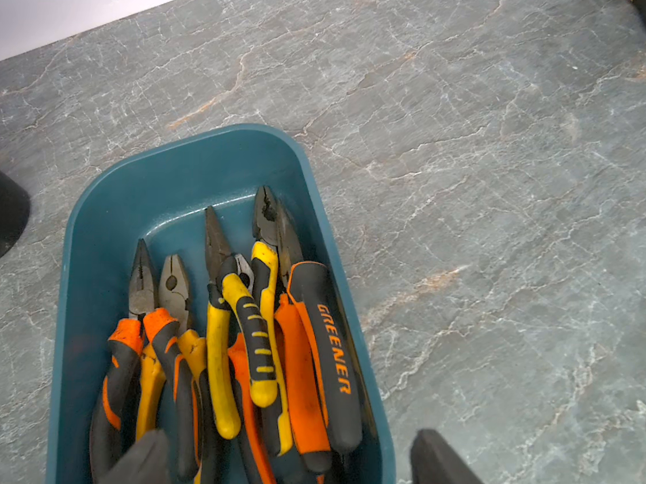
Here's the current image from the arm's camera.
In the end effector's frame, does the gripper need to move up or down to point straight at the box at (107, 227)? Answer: Down.
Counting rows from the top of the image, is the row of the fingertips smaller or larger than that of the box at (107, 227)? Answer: Larger.
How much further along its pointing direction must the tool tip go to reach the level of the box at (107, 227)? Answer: 191 millimeters.
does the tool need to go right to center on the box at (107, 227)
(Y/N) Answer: N.
